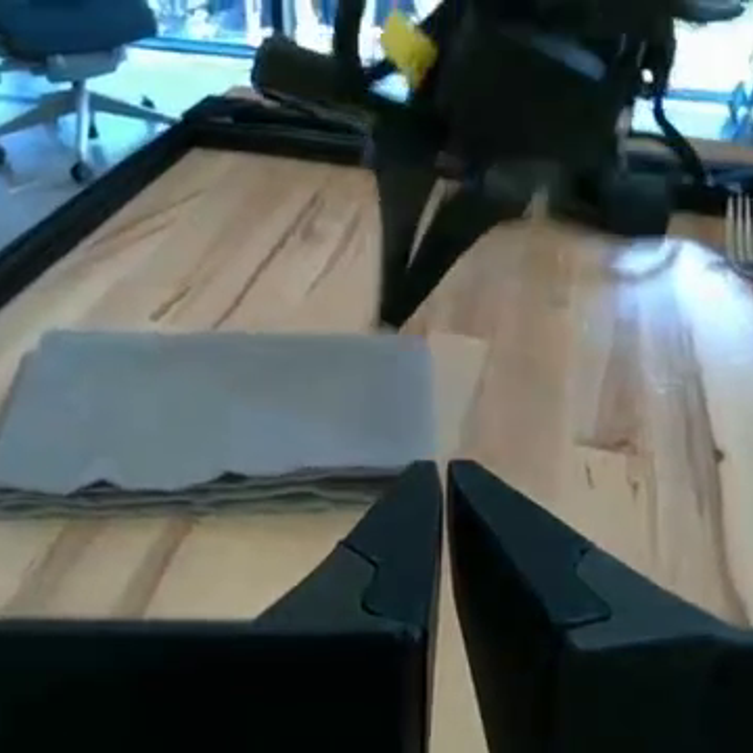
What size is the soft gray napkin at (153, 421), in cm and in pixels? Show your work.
True size ≈ 23.0 cm
Endpoints: (1, 424), (432, 416)
Size in the image = √((432 − 1)² + (424 − 416)²) = 431 px
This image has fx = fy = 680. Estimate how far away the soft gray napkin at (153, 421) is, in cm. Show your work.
Depth = focal length × true size / size in the image = 680 × 23.0 / 431 = 36.3 cm
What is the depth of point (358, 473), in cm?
33.6
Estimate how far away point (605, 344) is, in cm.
43.9
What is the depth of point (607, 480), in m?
0.353
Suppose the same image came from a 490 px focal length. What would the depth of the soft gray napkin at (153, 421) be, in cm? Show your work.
Depth = focal length × true size / size in the image = 490 × 23.0 / 431 = 26.1 cm
